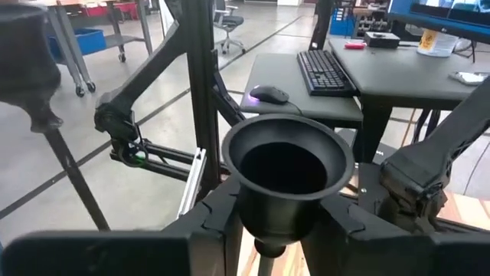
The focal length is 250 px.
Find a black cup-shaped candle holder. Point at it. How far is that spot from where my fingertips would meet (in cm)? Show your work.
Where the fingertips would meet: at (268, 181), depth ≈ 10.9 cm
Black cup-shaped candle holder: at (288, 157), depth ≈ 9.1 cm
Forward = object depth − fingertip depth = 9.1 − 10.9 = -1.8 cm
Right of the fingertips ≈ 0.5 cm
Down from the fingertips ≈ -1.2 cm
Straight-line distance = √(forward² + right² + down²) = √((-1.8)² + 0.5² + (-1.2)²) = 2.2 cm
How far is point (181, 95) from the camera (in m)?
2.91
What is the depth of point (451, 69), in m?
0.79
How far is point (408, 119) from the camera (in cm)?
248.1
